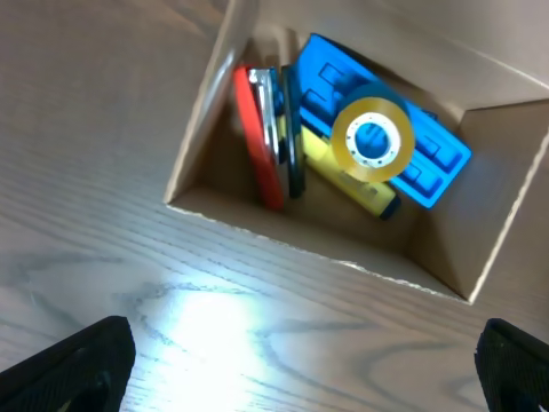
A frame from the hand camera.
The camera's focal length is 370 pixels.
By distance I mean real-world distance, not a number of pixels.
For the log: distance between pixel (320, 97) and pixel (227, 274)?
About 157 millimeters.

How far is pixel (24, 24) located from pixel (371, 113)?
About 242 millimeters.

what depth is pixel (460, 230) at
About 245 millimeters.

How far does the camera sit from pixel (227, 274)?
About 308 millimeters.

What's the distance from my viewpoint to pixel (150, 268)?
About 303 millimeters.

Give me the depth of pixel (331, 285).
About 315 millimeters.

